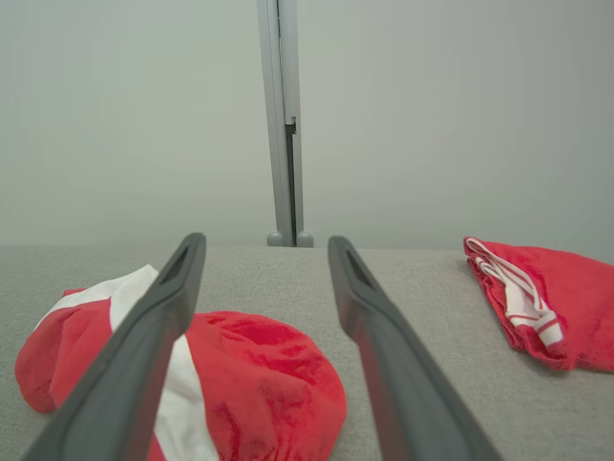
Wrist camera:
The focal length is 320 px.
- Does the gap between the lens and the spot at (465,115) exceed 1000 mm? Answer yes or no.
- no
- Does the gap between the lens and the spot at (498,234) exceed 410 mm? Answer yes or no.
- yes
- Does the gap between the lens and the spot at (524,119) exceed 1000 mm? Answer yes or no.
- no
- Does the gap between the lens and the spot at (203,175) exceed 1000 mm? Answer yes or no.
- no
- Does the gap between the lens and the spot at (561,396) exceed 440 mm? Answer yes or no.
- no
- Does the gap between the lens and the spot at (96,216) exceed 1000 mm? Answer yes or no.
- no
